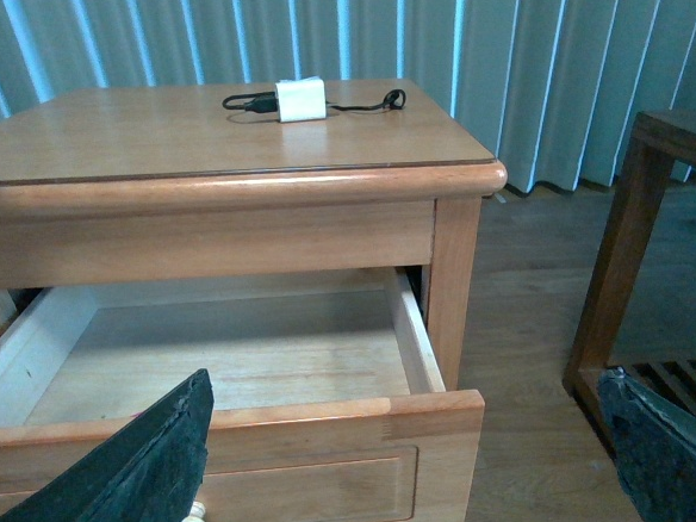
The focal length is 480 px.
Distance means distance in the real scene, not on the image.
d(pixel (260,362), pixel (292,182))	20.6 cm
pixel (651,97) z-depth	142.3 cm
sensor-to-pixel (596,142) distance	150.5 cm
